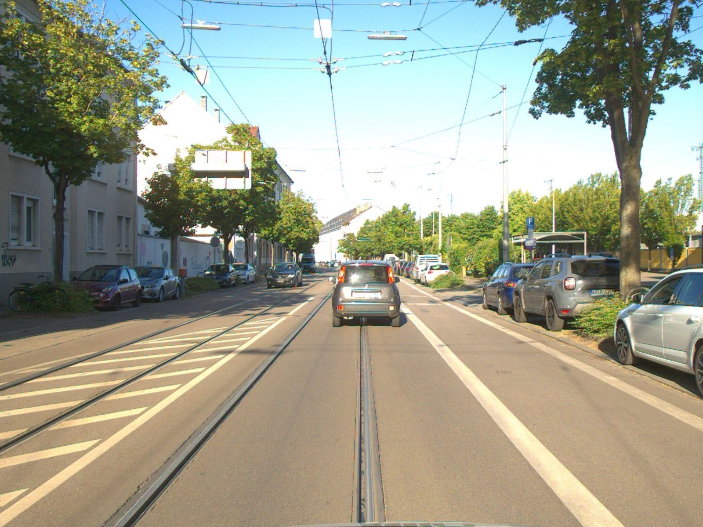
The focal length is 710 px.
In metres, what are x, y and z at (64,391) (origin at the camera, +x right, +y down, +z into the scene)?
(-3.47, 1.47, 8.75)

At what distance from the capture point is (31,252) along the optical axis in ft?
86.3

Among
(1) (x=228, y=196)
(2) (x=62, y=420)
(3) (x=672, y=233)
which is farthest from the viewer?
(3) (x=672, y=233)

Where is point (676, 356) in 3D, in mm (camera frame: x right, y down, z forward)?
(4119, 1129, 8839)

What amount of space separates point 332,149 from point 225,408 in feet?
61.9

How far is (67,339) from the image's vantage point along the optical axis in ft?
48.3

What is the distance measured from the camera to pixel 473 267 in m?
51.9

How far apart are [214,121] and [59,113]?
5181cm

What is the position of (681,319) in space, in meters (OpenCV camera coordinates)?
(4.10, 0.66, 8.67)

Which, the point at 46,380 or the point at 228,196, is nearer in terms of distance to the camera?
the point at 46,380

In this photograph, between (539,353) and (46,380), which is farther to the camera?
(539,353)

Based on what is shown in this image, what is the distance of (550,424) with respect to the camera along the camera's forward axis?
6.68m

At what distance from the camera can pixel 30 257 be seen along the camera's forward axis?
26.3 metres

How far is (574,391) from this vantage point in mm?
8409

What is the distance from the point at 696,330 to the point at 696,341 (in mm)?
128

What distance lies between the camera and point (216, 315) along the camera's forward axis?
20485 millimetres

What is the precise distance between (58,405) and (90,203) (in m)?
25.7

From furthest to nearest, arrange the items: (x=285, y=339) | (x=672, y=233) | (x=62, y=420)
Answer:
(x=672, y=233) > (x=285, y=339) > (x=62, y=420)

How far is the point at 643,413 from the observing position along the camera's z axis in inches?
283

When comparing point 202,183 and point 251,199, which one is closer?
point 202,183

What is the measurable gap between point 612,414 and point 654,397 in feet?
4.26

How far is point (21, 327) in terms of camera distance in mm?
17876

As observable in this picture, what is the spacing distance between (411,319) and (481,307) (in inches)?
241
